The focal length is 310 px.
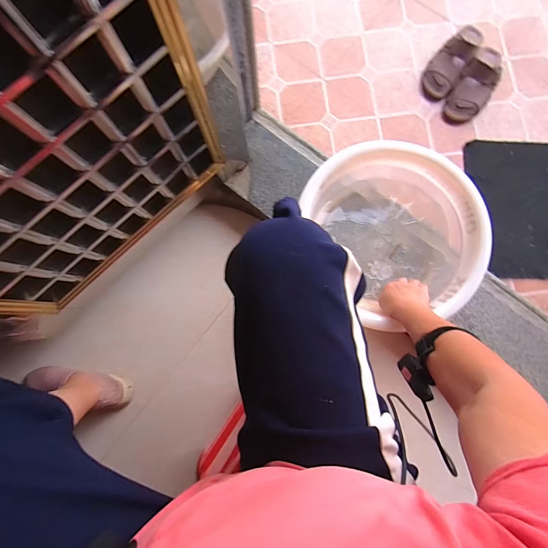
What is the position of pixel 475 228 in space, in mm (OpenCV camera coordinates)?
(413, -94, 643)

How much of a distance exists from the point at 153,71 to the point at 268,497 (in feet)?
1.638

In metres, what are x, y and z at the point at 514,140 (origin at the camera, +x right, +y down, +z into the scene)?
(0.688, -0.380, 0.899)

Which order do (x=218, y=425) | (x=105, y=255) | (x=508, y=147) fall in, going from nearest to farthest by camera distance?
1. (x=105, y=255)
2. (x=218, y=425)
3. (x=508, y=147)

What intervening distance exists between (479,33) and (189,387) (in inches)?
51.17

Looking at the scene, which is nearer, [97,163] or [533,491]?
[533,491]

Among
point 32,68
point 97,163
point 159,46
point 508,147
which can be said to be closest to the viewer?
point 32,68

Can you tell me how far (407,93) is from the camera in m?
0.932

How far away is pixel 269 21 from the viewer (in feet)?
3.151

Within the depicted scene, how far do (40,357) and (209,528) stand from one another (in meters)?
0.770

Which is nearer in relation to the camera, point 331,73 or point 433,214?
point 433,214

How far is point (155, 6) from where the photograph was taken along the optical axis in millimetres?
341

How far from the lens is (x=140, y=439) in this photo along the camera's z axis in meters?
0.771

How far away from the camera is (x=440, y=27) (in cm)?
94.6

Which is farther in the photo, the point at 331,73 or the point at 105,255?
the point at 331,73

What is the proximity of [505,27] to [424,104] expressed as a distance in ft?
1.149

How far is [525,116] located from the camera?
89.5cm

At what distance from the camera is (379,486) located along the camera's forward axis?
23.5 cm

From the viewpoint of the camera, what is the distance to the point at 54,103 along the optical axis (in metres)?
0.347

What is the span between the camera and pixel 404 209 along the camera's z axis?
702 mm

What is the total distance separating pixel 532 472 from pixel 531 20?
1.245m

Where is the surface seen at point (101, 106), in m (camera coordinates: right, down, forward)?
(-0.213, -0.207, 0.387)

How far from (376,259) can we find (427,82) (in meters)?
0.603
